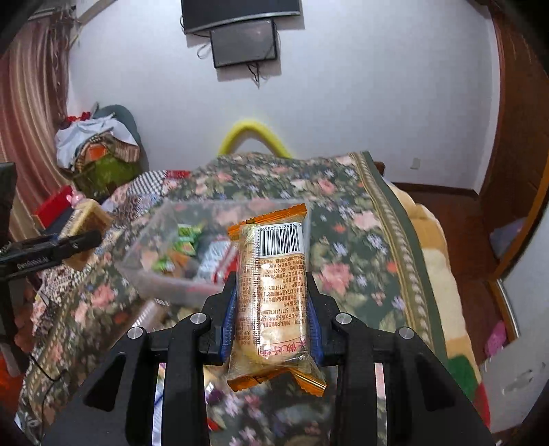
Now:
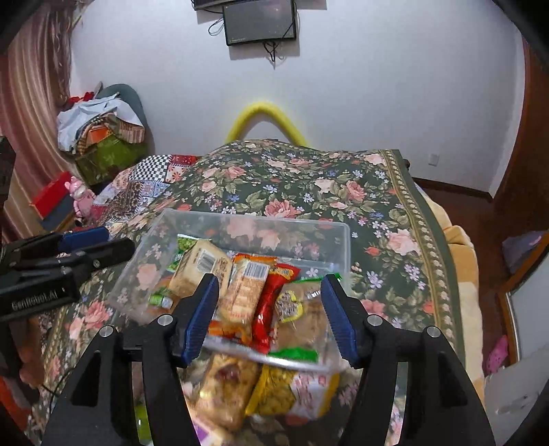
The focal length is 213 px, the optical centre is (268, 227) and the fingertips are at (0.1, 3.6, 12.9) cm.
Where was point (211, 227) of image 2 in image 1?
[204, 219]
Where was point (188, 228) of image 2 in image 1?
[185, 221]
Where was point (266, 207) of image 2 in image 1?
[249, 202]
